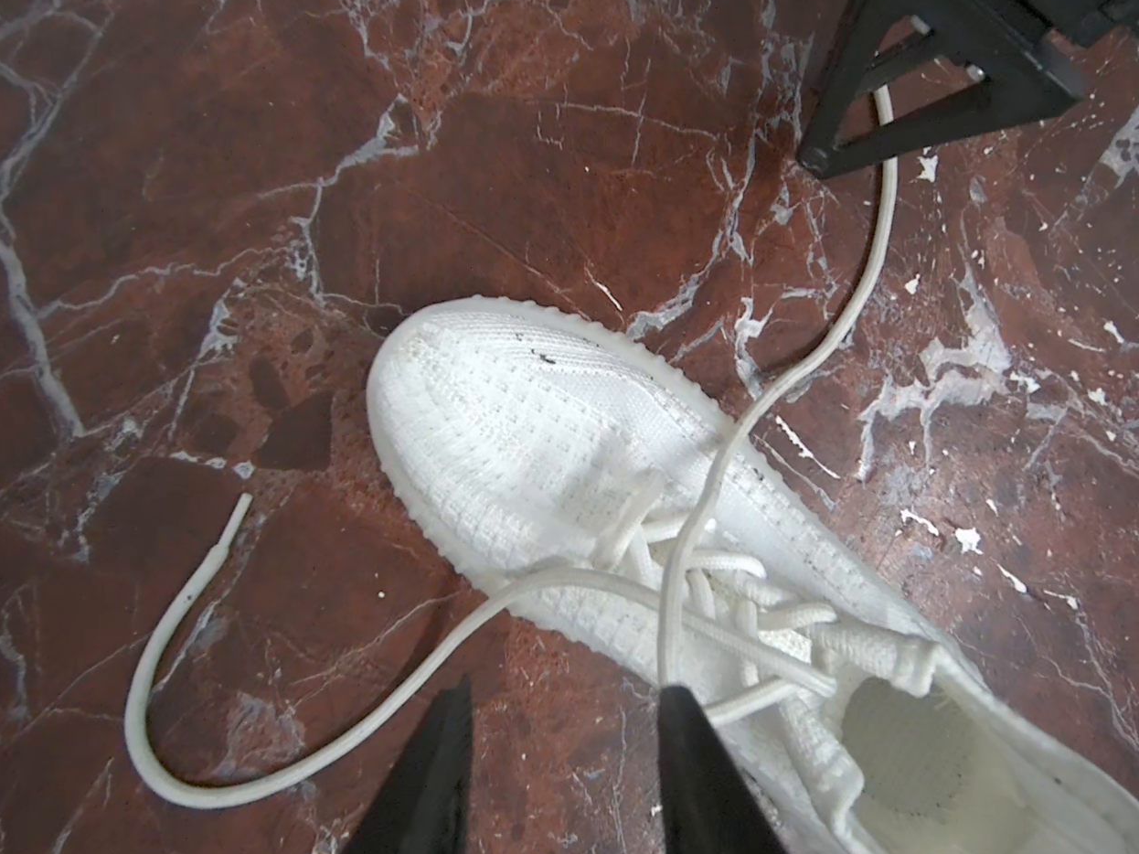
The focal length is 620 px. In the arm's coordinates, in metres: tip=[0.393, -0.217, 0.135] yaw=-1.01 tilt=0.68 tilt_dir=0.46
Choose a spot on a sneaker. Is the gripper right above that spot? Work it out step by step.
Sneaker: pixel (547, 443)
Spot straight below the gripper: (532, 617)
Error right in the image ~ 0.004 m
Error up in the image ~ 0.050 m
Image right, in the arm's axes = (cos(yaw), sin(yaw)) = (cos(-1.01), sin(-1.01)) = (0.532, -0.847)
Image up, in the arm's axes = (-sin(yaw), cos(yaw)) = (0.847, 0.532)
Move = error right * image right + error up * image up = 0.004 * (0.532, -0.847) + 0.050 * (0.847, 0.532) = (0.044, 0.023) m
Target = tip + move = (0.393, -0.217) + (0.044, 0.023) = (0.437, -0.194) m
Distance to move = sqrt(0.044**2 + 0.023**2) = 0.050 m
Lined up (within 0.02 m)? 0.050 >= 0.02, so no
